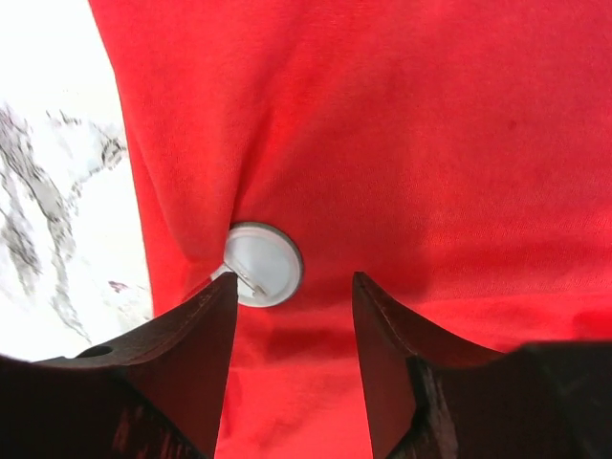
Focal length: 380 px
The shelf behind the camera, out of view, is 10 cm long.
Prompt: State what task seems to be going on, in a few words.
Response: Possibly handling a small round item on cloth.

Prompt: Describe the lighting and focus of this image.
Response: The scene is brightly lit, with the image slightly soft and the pale surface at the left nearly washed out.

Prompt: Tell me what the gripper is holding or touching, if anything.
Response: The gripper's jaws are open and do not appear to be holding anything.

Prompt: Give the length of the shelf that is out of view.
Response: The shelf is 10 cm long.

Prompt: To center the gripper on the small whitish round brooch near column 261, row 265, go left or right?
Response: left

